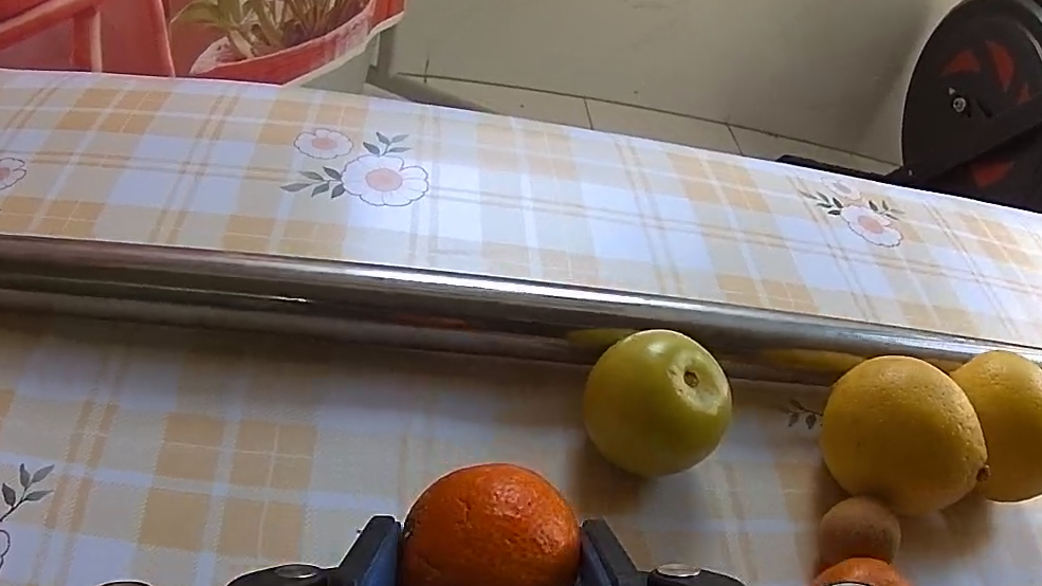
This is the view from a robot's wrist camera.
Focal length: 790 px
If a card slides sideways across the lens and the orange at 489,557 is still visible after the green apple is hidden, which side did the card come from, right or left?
right

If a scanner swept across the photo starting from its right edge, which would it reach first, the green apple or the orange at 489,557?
the green apple

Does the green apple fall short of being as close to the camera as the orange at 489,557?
yes

